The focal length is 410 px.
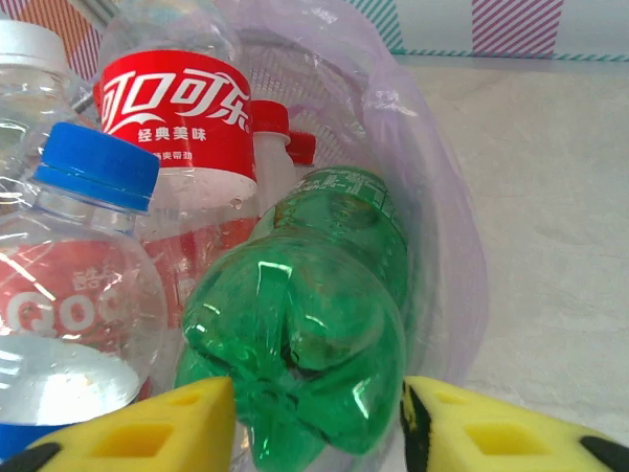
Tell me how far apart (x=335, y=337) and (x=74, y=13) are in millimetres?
807

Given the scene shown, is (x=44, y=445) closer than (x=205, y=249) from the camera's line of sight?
Yes

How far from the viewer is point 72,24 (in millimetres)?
679

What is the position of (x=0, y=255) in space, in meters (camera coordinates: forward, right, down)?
(0.109, -0.085, 0.005)

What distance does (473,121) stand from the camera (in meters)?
0.46

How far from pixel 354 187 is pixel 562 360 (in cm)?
29.6

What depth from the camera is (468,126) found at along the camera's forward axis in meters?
0.46

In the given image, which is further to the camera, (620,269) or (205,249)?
(620,269)

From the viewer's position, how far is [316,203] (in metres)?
0.15

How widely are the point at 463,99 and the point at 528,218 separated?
0.16m

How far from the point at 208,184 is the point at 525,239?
0.34 meters

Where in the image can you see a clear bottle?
(174, 111)

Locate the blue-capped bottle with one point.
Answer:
(74, 294)

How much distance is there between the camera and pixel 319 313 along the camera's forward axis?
0.10m

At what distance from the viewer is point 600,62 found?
438 millimetres

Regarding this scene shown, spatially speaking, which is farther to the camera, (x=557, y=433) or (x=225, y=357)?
(x=225, y=357)

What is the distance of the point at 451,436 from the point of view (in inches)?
2.51

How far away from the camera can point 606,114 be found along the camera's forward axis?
1.343ft

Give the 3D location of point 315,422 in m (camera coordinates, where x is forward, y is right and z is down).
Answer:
(0.099, 0.000, 0.045)
